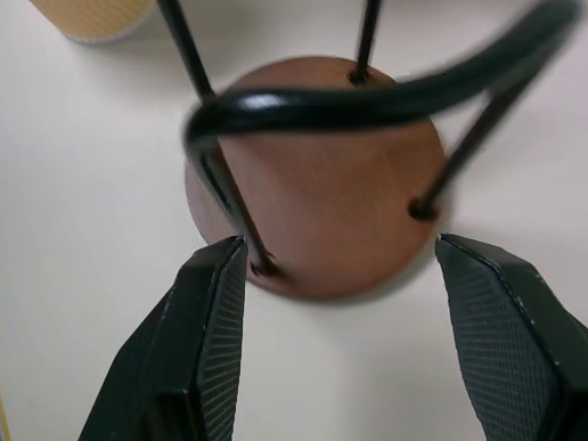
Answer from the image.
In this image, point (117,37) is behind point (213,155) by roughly 14.4cm.
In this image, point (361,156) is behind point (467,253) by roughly 10.0cm.
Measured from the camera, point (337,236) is 17.7cm away.
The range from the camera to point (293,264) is 17.3cm.
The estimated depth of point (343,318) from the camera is 17.0cm.
